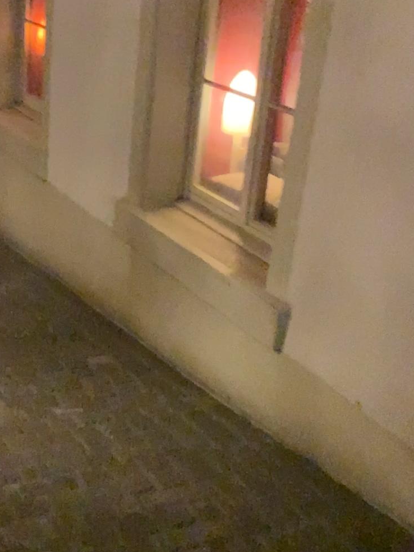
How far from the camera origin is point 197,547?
7.45 ft

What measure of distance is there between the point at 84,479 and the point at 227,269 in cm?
91

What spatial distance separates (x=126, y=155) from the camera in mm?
3842

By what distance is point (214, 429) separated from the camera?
118 inches

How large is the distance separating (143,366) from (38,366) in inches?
16.2

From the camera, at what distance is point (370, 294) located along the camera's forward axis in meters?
2.51

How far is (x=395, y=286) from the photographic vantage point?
2413 mm

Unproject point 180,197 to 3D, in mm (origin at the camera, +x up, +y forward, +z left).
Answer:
(332, 3856, 111)

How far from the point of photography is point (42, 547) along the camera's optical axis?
2249 millimetres

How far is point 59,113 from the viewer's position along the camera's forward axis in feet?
14.9

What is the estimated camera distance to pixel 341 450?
2.64 metres

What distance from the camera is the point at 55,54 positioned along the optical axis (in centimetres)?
453

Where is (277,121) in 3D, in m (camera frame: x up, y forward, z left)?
(0.55, 3.29, -0.26)

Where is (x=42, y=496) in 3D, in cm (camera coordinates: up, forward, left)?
(-63, 250, 47)
